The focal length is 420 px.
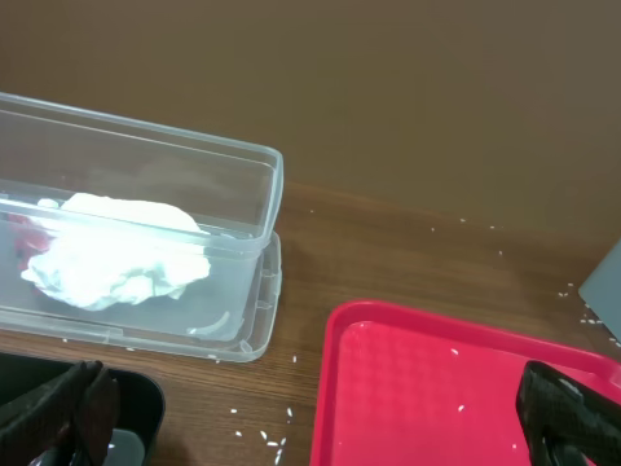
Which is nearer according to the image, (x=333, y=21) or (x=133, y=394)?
(x=133, y=394)

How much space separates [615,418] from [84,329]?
1.044 ft

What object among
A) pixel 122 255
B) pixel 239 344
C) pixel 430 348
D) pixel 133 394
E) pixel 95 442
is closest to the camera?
pixel 95 442

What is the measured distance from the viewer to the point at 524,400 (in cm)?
9.1

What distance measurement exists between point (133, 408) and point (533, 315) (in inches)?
15.89

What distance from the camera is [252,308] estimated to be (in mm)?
360

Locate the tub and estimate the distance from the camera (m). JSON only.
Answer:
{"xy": [232, 280], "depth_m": 0.280}

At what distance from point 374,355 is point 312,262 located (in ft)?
0.443

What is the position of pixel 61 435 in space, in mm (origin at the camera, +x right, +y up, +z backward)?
(-46, -38, -78)

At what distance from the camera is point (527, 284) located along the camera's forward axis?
0.505 metres

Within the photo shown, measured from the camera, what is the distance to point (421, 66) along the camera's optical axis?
53.7cm

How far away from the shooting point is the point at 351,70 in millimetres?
542

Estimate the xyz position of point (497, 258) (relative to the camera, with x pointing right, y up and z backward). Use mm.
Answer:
(245, -33, -545)

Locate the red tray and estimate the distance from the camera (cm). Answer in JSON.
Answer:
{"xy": [471, 387], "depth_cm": 33.6}

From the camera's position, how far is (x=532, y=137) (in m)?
0.577

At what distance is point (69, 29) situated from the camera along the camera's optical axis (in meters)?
0.525

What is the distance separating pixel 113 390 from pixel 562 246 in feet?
2.210

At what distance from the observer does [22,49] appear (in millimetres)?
539

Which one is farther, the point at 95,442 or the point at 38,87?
the point at 38,87
